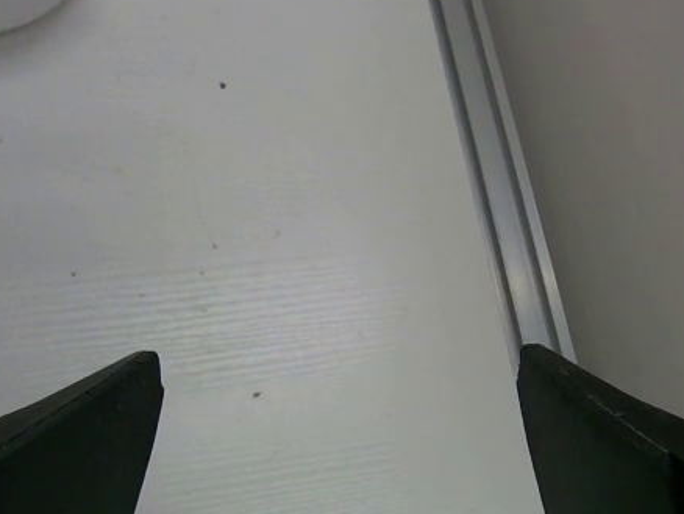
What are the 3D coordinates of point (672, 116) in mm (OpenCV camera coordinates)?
(202, -86, 373)

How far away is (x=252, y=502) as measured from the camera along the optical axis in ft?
1.03

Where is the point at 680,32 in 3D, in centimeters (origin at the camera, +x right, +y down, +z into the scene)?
(20.3, -13.5, 36.7)

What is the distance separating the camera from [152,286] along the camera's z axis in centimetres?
33.2

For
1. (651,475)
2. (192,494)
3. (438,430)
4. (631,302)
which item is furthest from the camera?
(631,302)

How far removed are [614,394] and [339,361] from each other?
25.5 centimetres

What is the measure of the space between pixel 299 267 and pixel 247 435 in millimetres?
99

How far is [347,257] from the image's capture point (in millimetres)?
376

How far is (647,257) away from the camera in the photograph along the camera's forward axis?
15.36 inches

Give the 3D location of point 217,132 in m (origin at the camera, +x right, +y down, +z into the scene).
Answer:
(-0.074, -0.074, 0.374)

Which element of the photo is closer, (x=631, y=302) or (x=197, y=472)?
(x=197, y=472)

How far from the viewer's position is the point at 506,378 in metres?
0.39

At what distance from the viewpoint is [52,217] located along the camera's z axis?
1.072 feet

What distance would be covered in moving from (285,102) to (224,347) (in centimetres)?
16.2

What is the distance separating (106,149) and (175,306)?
97 mm

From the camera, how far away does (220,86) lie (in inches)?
15.24

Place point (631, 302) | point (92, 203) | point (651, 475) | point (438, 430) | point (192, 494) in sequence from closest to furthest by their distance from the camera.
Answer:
point (651, 475) → point (192, 494) → point (92, 203) → point (438, 430) → point (631, 302)

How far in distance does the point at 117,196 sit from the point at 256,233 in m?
0.08

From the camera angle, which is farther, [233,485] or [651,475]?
[233,485]

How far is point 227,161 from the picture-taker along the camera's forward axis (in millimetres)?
370

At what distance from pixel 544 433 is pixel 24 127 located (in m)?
0.32

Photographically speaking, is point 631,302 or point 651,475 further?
point 631,302

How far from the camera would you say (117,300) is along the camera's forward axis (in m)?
0.32
